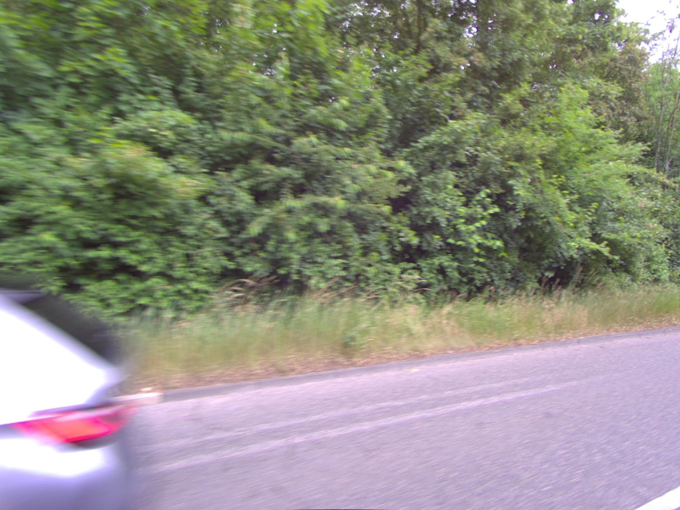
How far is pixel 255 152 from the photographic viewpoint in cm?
609

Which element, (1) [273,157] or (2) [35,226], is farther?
(1) [273,157]

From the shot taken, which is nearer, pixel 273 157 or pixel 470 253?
pixel 273 157

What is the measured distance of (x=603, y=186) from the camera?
873 cm

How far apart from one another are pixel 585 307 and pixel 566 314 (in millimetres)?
649

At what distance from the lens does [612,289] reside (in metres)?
9.86

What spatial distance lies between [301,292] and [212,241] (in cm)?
199

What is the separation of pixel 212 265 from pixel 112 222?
134 centimetres

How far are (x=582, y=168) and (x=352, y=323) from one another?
7.35 meters

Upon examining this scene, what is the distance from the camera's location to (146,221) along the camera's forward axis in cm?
531

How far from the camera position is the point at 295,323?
5.38m

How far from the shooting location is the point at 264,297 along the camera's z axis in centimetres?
610

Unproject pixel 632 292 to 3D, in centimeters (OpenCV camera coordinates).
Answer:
(656, 80, 936)

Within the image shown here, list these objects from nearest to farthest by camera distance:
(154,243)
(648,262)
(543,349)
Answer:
(154,243)
(543,349)
(648,262)

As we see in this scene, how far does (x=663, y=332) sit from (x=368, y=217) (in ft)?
22.6

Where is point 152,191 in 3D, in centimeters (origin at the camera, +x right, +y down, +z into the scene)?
(-247, -80, 551)

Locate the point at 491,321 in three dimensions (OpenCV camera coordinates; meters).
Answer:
(2.61, 1.11, 7.17)

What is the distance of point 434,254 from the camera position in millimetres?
7880

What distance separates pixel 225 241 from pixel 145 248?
3.55ft

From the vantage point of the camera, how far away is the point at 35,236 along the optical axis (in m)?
4.65

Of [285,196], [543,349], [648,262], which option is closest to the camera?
[285,196]

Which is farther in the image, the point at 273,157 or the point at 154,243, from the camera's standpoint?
the point at 273,157

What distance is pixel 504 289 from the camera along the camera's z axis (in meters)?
8.79
